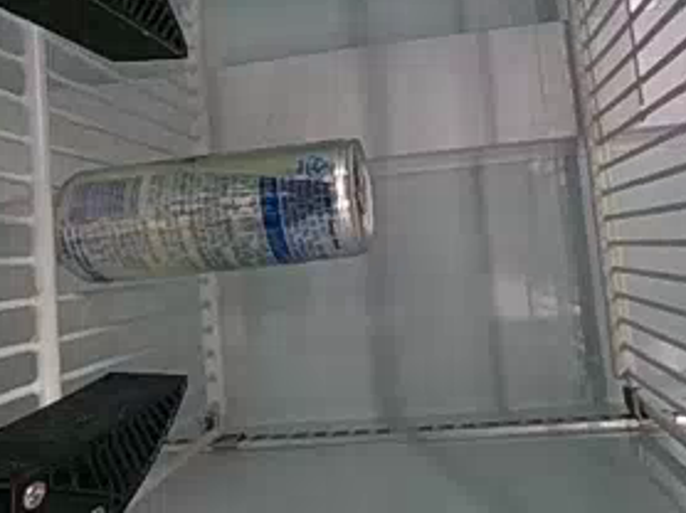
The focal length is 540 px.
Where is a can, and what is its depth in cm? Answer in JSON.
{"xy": [223, 210], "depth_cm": 21.9}
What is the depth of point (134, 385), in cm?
16.2
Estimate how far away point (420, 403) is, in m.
0.38
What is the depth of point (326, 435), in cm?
35.6
